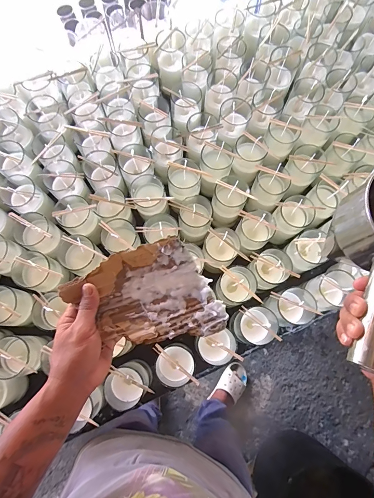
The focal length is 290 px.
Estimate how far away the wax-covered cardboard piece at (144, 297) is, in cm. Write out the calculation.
Endpoints: (58, 294), (214, 294)
True size: about 19.8 cm
Size in pixels = 214 - 58 = 156 px
Distance = focal length * true size / size in pixels = 290 * 19.8 / 156 = 36.8 cm
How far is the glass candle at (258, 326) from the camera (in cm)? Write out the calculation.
Endpoints: (229, 326), (279, 326)
True size: about 9.5 cm
Size in pixels = 279 - 229 = 50 px
Distance = focal length * true size / size in pixels = 290 * 9.5 / 50 = 55.1 cm
